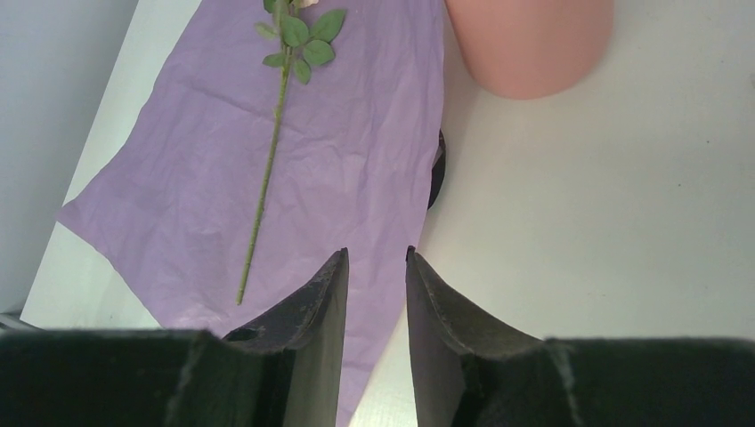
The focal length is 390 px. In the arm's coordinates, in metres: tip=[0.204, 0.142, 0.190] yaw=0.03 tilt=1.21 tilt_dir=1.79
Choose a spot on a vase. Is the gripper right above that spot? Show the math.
Vase: pixel (533, 42)
Spot straight below the gripper: (477, 290)
Error right in the image ≈ 0.066 m
Error up in the image ≈ 0.163 m
Image right, in the arm's axes = (cos(yaw), sin(yaw)) = (cos(0.03), sin(0.03)) = (1.000, 0.030)
Image up, in the arm's axes = (-sin(yaw), cos(yaw)) = (-0.030, 1.000)
Move = error right · image right + error up · image up = 0.066 · (1.000, 0.030) + 0.163 · (-0.030, 1.000) = (0.061, 0.165) m
Goal = tip + move = (0.204, 0.142) + (0.061, 0.165) = (0.265, 0.307) m
Length of the move = √(0.061² + 0.165²) = 0.176 m
Lined up (within 0.02 m)? 0.176 ≥ 0.02, so no
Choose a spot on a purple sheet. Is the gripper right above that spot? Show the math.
Purple sheet: pixel (161, 213)
Spot straight below the gripper: (477, 290)
Error right in the image ≈ -0.397 m
Error up in the image ≈ 0.110 m
Image right, in the arm's axes = (cos(yaw), sin(yaw)) = (cos(0.03), sin(0.03)) = (1.000, 0.030)
Image up, in the arm's axes = (-sin(yaw), cos(yaw)) = (-0.030, 1.000)
Move = error right · image right + error up · image up = -0.397 · (1.000, 0.030) + 0.110 · (-0.030, 1.000) = (-0.400, 0.098) m
Goal = tip + move = (0.204, 0.142) + (-0.400, 0.098) = (-0.196, 0.240) m
Length of the move = √((-0.400)² + 0.098²) = 0.412 m
Lined up (within 0.02 m)? 0.412 ≥ 0.02, so no
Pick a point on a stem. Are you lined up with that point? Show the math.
Stem: pixel (289, 53)
Spot straight below the gripper: (477, 290)
Error right in the image ≈ -0.208 m
Error up in the image ≈ 0.293 m
Image right, in the arm's axes = (cos(yaw), sin(yaw)) = (cos(0.03), sin(0.03)) = (1.000, 0.030)
Image up, in the arm's axes = (-sin(yaw), cos(yaw)) = (-0.030, 1.000)
Move = error right · image right + error up · image up = -0.208 · (1.000, 0.030) + 0.293 · (-0.030, 1.000) = (-0.217, 0.287) m
Goal = tip + move = (0.204, 0.142) + (-0.217, 0.287) = (-0.013, 0.429) m
Length of the move = √((-0.217)² + 0.287²) = 0.360 m
Lined up (within 0.02 m)? 0.360 ≥ 0.02, so no
